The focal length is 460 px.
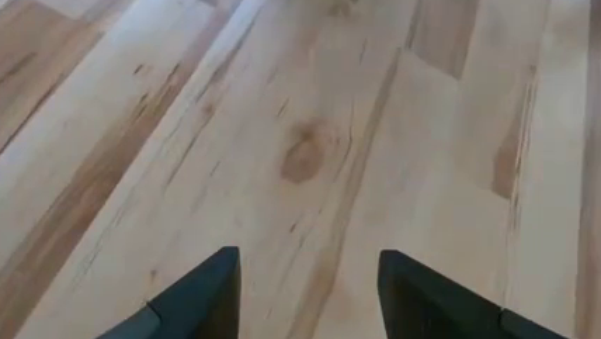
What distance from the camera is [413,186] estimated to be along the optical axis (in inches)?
9.10

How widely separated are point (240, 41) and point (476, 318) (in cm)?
19.5

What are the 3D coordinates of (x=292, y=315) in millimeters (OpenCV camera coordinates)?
(-3, 59, 182)

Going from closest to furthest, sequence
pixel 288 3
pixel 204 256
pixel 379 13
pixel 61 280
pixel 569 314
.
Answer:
1. pixel 61 280
2. pixel 204 256
3. pixel 569 314
4. pixel 288 3
5. pixel 379 13

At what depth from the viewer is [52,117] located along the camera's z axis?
18.4cm

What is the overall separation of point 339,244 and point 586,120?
20.4 centimetres

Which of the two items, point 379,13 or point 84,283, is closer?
point 84,283

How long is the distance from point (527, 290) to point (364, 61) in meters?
0.146

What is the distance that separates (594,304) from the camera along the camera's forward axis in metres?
0.237

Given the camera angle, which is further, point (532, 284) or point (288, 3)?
point (288, 3)

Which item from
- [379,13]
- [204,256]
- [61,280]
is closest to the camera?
[61,280]

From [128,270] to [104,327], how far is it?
0.022 m

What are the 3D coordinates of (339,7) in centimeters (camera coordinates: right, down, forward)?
(2.2, -9.4, 27.1)

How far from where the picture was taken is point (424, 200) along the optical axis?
23.0 centimetres

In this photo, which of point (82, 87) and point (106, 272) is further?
point (82, 87)

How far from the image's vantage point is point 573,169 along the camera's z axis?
0.910ft

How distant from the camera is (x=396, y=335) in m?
0.093

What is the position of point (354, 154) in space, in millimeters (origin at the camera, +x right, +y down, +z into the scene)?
(26, -7, 228)

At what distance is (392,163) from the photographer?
0.765 ft

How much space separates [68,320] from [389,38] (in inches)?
8.73

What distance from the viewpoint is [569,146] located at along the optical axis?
0.285 metres

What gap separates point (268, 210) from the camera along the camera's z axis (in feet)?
0.653

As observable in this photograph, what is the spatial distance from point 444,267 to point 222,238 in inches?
4.17
